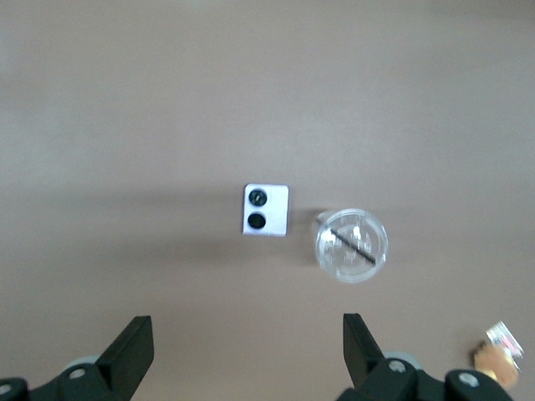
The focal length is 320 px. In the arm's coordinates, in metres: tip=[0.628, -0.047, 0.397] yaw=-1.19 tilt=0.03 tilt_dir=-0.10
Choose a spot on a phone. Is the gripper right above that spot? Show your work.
Phone: pixel (265, 211)
Spot straight below the gripper: (258, 215)
Error right in the picture ≈ 0.012 m
Error up in the picture ≈ 0.006 m
Picture right, in the arm's axes = (cos(yaw), sin(yaw)) = (cos(-1.19), sin(-1.19)) = (0.372, -0.928)
Picture up, in the arm's axes = (-sin(yaw), cos(yaw)) = (0.928, 0.372)
Move = error right × picture right + error up × picture up = 0.012 × (0.372, -0.928) + 0.006 × (0.928, 0.372) = (0.010, -0.009) m
Goal = tip + move = (0.628, -0.047) + (0.010, -0.009) = (0.638, -0.056) m
Distance to move = √(0.010² + (-0.009)²) = 0.013 m
Lined up (within 0.02 m)? 0.013 < 0.02, so yes
